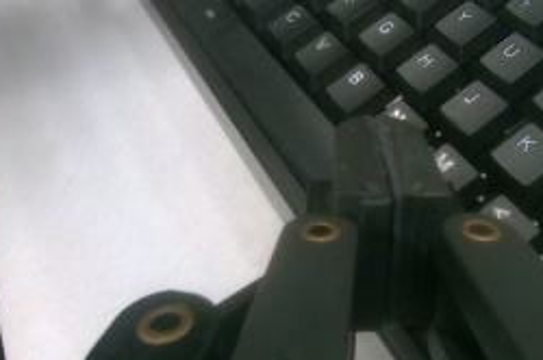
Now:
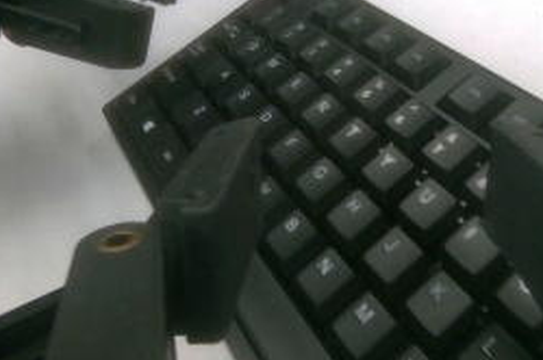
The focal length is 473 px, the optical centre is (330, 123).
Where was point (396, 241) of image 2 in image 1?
[477, 94]
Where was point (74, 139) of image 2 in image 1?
[101, 7]
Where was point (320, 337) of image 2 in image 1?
hidden
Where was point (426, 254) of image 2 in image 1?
[513, 107]
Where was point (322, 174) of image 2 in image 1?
[389, 29]
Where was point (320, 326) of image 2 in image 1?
hidden
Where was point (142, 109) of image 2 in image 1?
out of view
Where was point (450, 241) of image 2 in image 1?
[540, 94]
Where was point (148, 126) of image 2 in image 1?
out of view
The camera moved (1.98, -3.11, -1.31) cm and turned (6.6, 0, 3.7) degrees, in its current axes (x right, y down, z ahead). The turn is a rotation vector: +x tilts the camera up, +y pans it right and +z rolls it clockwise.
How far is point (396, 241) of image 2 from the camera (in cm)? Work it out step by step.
Match in image 1: (477, 94)
Lens distortion: small
Corrected for the turn = (477, 94) rotated by (-6.6, 0, -3.7) degrees = (476, 139)
Disparity in y = 139 − 241 = -102 px
Pixels from centre = 139 − 123 = 16 px
Depth = (focal length × move down − pixels from centre × move ahead) / disparity = (473 × (-3.11) − 16 × (-1.31)) / (-102) = (-1471.03 − (-20.96)) / (-102) = -1450.07 / (-102) = 14.2 cm
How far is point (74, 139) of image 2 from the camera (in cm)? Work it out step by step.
Match in image 1: (101, 7)
Lens distortion: small
Corrected for the turn = (101, 7) rotated by (-6.6, 0, -3.7) degrees = (100, 78)
Disparity in y = 78 − 139 = -61 px
Pixels from centre = 78 − 123 = -45 px
Depth = (focal length × move down − pixels from centre × move ahead) / disparity = (473 × (-3.11) − (-45) × (-1.31)) / (-61) = (-1471.03 − 58.95) / (-61) = -1529.98 / (-61) = 25.1 cm
